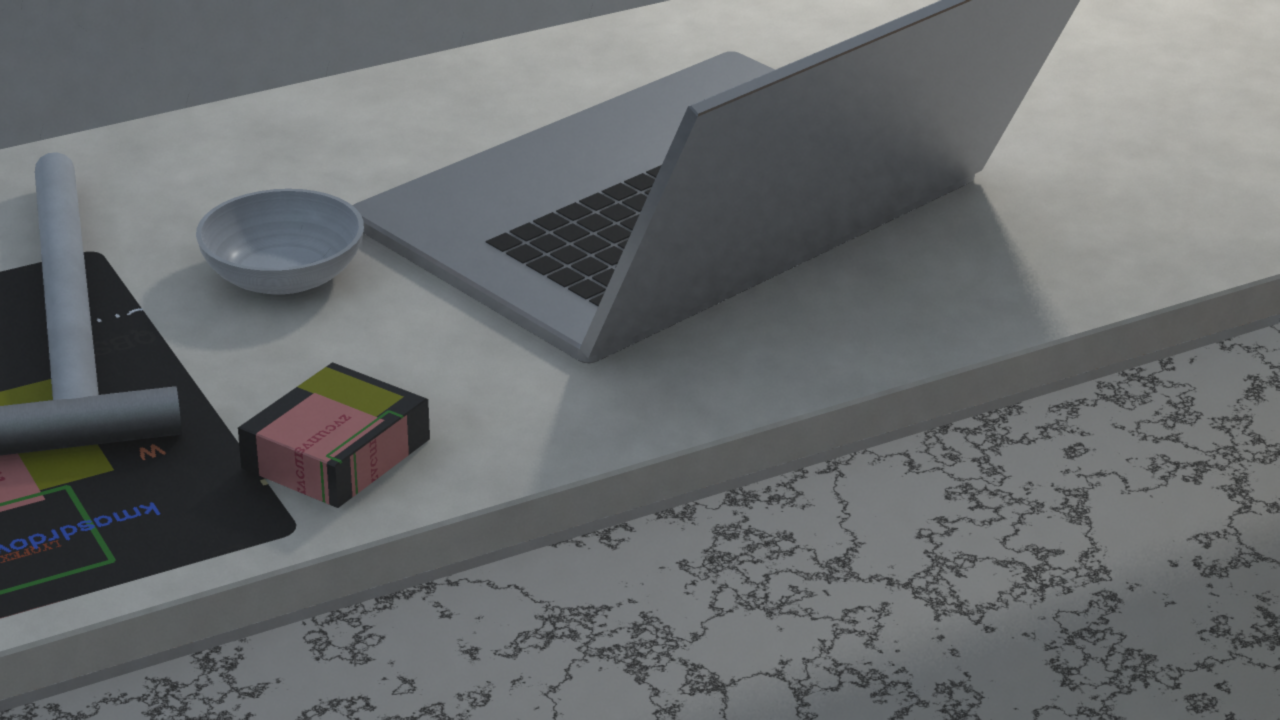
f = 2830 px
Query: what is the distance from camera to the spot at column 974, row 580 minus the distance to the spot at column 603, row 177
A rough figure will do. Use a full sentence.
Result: The distance from the camera to the spot at column 974, row 580 exceeds that to the spot at column 603, row 177 by 0.7 meters.
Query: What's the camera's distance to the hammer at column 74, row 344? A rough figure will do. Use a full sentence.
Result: The camera is separated from the hammer at column 74, row 344 by 1.6 meters.
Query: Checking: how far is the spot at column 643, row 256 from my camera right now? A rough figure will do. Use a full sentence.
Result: The spot at column 643, row 256 appears at a camera distance of 1.6 meters.
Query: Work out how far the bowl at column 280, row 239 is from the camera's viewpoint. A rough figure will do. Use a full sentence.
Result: Seen from the camera, the bowl at column 280, row 239 lies at a depth of 1.7 meters.
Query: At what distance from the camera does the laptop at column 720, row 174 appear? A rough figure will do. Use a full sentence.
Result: In this image, the depth of the laptop at column 720, row 174 is roughly 1.5 meters.
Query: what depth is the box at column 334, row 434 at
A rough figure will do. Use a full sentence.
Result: From the viewpoint of this photo, the box at column 334, row 434 is 1.5 meters away.
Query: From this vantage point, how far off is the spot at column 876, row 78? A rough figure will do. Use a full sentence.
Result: From the lens, the spot at column 876, row 78 is about 1.6 meters away.
